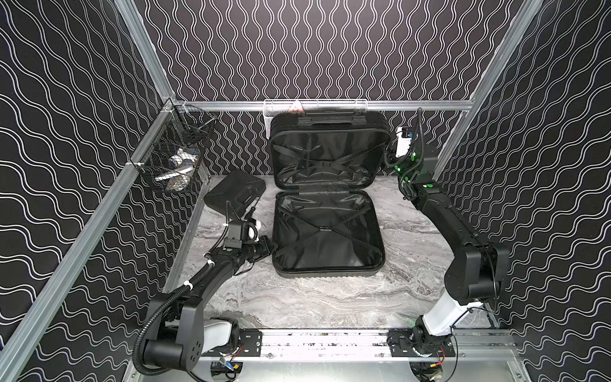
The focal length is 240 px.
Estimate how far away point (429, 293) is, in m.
0.864
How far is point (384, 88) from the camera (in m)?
0.919
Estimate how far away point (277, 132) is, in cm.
74.3
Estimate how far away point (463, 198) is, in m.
1.018
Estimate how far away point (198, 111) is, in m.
0.943
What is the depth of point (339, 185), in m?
1.060
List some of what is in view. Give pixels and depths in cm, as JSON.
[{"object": "black wire basket", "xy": [169, 159], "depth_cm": 85.4}, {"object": "silver items in basket", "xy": [177, 178], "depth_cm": 84.1}]
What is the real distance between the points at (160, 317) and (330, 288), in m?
0.582
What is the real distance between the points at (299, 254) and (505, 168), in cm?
77.7
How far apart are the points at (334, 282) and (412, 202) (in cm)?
41.6
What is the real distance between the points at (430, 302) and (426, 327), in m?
0.220
